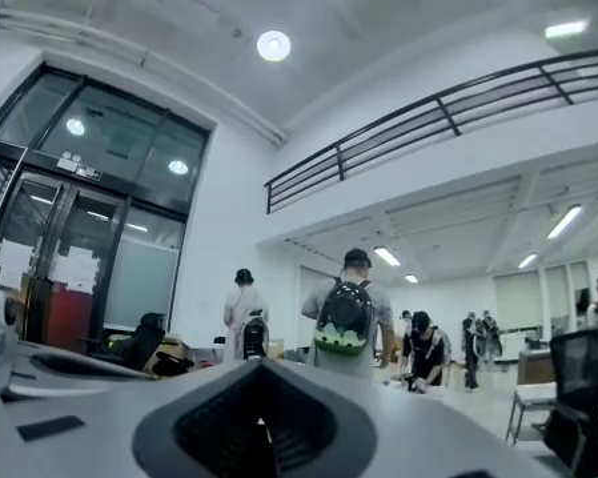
The depth of pixel <422, 163> is 6 ft.
The distance from the camera to pixel <123, 221> is 7 ft.
The distance between the lens and pixel <288, 92> is 11 ft.
From pixel <93, 241> to pixel <356, 115> it is 14 ft.
Pixel <356, 115> sits 10 ft from the camera.
Of pixel <244, 97> and pixel <93, 241>, the lower depth value goes to pixel <93, 241>.
From the viewpoint of this photo, pixel <302, 152> is 12 ft away.
